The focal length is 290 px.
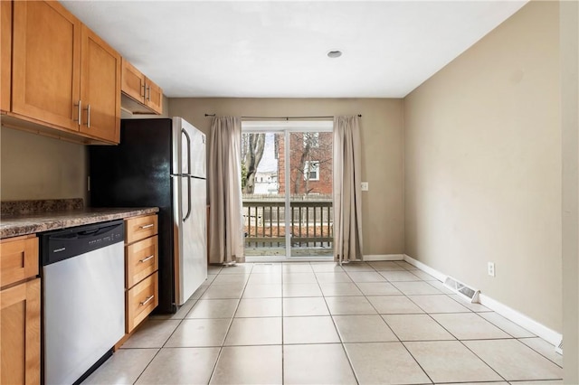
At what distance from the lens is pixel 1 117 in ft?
5.34

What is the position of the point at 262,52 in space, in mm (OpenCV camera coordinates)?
(-261, -1364, 2803)

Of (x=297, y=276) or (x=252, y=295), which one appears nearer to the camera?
(x=252, y=295)

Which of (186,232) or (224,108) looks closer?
(186,232)

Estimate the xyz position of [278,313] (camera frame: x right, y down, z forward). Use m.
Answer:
(-0.10, 1.05, 2.48)

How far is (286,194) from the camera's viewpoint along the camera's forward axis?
14.4ft

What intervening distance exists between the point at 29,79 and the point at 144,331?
183cm

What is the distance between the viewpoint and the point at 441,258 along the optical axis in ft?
10.9

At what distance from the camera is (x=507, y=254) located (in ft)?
7.67

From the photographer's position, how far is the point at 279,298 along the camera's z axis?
2822mm

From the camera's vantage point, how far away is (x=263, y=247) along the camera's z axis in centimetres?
485

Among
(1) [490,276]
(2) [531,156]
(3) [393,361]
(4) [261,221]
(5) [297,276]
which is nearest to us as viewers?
(3) [393,361]

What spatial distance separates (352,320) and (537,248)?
1450mm

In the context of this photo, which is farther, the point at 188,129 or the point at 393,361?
the point at 188,129

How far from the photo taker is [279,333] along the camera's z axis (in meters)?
2.12

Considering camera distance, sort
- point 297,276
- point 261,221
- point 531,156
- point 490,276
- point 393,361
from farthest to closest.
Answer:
point 261,221 > point 297,276 > point 490,276 > point 531,156 > point 393,361

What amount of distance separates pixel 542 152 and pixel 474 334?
139 cm

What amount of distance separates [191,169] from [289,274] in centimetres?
184

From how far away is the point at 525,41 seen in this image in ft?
7.03

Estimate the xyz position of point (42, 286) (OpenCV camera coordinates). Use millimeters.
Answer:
(-1118, 423, 1298)

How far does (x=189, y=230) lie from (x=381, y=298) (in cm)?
195

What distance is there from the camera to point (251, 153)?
4.46m

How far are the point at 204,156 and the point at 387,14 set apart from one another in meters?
2.20
